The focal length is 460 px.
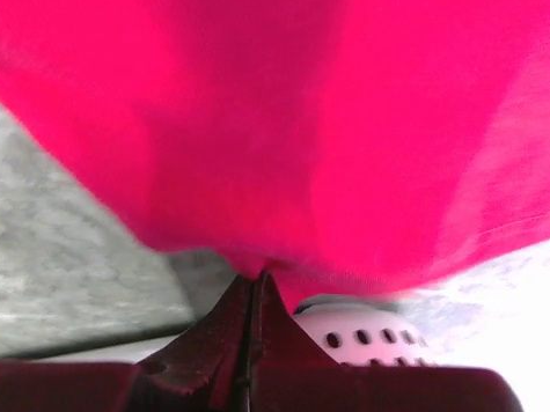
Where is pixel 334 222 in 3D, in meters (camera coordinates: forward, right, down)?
(0.125, 0.016, 0.005)

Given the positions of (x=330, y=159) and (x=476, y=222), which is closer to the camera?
(x=330, y=159)

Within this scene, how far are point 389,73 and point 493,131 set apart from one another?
3.6 cm

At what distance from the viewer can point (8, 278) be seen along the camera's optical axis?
0.412 feet

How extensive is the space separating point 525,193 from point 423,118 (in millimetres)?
53

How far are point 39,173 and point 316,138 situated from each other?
0.058 metres

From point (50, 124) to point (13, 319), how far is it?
0.314 ft

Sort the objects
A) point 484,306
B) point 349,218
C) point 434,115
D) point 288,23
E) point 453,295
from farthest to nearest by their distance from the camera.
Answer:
point 484,306 → point 453,295 → point 349,218 → point 434,115 → point 288,23

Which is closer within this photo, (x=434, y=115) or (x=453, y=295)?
(x=434, y=115)

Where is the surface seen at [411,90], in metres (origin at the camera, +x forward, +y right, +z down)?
(0.091, 0.027, -0.023)

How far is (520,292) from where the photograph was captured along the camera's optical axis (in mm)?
215

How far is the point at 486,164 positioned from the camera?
0.379 ft

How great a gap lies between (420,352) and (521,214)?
0.063 m

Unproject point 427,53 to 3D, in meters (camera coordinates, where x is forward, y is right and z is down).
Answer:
(0.084, 0.028, -0.028)

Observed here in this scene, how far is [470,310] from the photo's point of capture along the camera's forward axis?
0.226 metres

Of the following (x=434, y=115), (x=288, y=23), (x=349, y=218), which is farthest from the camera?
(x=349, y=218)

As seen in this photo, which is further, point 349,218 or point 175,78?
point 349,218

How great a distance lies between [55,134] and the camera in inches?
3.32

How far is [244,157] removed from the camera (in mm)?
99

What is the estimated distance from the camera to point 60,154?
0.290 ft

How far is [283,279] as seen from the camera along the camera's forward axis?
0.488 ft

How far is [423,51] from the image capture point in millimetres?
83

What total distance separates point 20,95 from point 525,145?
4.31 inches
